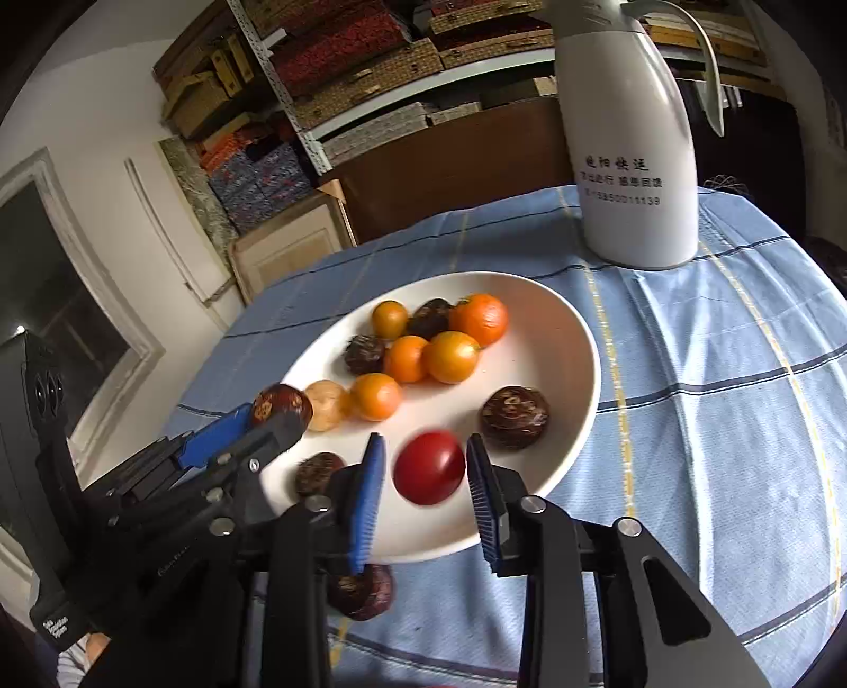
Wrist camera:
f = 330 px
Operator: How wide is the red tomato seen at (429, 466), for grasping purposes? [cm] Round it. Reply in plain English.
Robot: Measured across, the red tomato seen at (429, 466) comes to 3cm.
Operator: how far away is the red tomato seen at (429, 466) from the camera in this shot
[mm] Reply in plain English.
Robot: The red tomato seen at (429, 466) is at a depth of 119mm.
